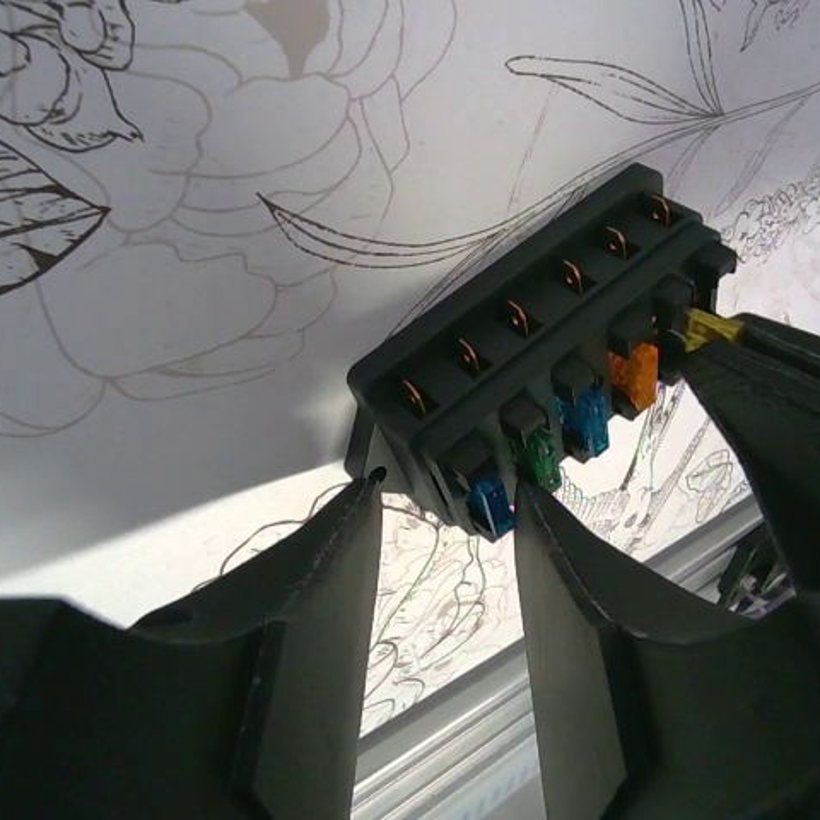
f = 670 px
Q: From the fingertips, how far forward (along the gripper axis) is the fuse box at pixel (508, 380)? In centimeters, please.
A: 1.5 cm
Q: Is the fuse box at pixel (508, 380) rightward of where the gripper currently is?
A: yes
